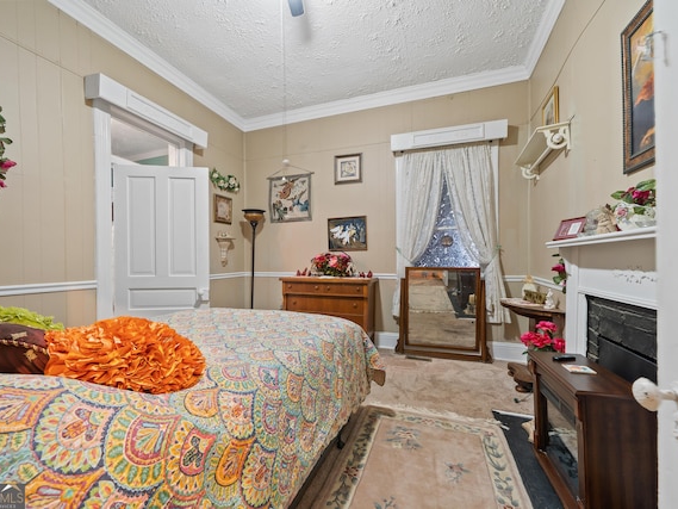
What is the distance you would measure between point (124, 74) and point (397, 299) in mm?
3640

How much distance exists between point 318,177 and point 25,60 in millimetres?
2793

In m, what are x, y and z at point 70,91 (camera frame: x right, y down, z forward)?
(-2.15, -1.31, 2.24)

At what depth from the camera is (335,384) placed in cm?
143

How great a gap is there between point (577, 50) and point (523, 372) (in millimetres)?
2412

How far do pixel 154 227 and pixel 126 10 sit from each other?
6.05 feet

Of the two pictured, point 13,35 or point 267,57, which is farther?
point 267,57

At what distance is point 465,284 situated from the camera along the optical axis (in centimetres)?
333

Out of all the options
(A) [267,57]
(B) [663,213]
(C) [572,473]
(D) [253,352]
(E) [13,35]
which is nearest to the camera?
(B) [663,213]

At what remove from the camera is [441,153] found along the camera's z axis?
346cm

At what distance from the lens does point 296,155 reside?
406 cm

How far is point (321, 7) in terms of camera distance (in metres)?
2.33

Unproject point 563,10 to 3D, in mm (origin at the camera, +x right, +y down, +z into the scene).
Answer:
(1714, -1878, 2279)

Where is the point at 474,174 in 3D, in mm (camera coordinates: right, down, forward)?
(1533, -908, 3337)

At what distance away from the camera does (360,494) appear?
1.41 meters

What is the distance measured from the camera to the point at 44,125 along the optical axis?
6.80 feet

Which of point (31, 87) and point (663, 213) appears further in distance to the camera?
point (31, 87)

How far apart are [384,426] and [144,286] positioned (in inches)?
101

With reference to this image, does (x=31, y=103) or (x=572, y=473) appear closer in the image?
(x=572, y=473)

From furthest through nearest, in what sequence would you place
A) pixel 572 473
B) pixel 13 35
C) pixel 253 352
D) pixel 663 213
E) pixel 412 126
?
pixel 412 126, pixel 13 35, pixel 572 473, pixel 253 352, pixel 663 213

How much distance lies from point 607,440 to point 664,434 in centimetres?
68

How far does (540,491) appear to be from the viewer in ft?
4.74

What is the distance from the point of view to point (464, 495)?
1.42 metres
